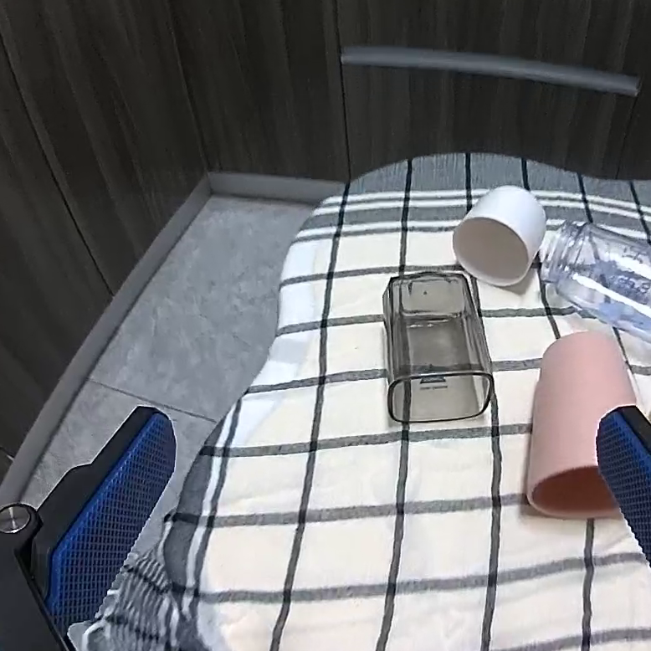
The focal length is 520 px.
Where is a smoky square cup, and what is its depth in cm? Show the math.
Location: (434, 351)
Opposite edges: (385, 351), (485, 339)
Size in pixels = sqrt((485 - 385)**2 + (351 - 339)**2) = 101 px
Actual size ~ 7.7 cm
Distance from the camera = focal length * actual size / size in pixels = 520 * 7.7 / 101 = 39.6 cm
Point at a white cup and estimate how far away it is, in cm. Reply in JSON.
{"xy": [501, 235], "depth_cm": 39.5}
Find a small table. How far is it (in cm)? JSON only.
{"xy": [392, 576], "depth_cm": 26.2}
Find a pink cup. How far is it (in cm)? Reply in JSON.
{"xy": [576, 430], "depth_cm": 26.1}
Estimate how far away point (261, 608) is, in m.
0.245
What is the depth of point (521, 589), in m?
0.251
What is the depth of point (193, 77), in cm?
107.2
